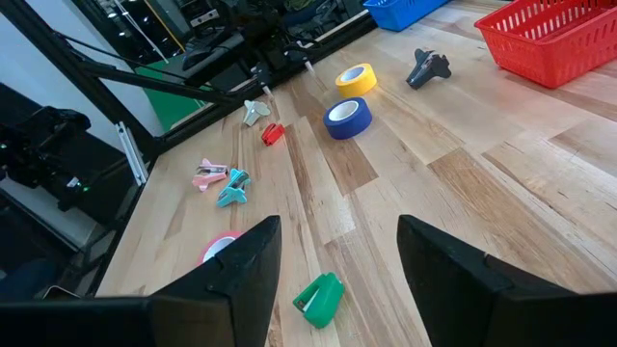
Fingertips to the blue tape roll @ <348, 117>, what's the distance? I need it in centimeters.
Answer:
about 30.4 cm
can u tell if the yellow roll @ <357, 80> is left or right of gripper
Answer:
right
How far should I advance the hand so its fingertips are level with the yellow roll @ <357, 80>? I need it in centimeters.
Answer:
about 39.5 cm
